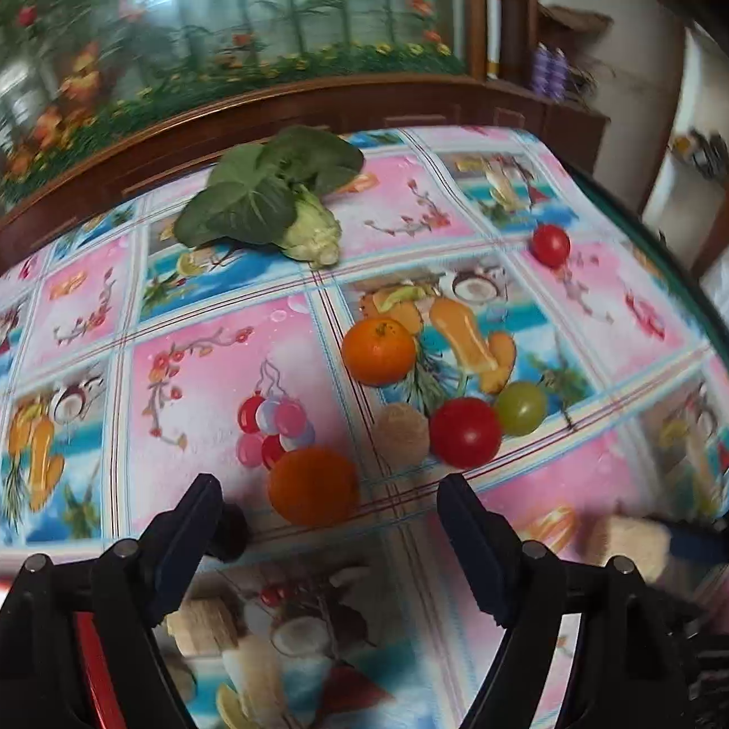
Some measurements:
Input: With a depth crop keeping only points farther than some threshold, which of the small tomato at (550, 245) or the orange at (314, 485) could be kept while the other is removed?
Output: the small tomato
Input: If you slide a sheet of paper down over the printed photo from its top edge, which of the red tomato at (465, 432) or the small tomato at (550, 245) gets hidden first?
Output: the small tomato
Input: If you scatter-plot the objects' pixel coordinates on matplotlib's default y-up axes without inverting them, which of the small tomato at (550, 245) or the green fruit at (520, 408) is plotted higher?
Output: the green fruit
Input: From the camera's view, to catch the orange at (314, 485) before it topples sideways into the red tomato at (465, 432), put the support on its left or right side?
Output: right
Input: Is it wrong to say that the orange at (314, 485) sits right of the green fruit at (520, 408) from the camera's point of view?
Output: yes
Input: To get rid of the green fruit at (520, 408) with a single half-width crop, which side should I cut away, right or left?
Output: right
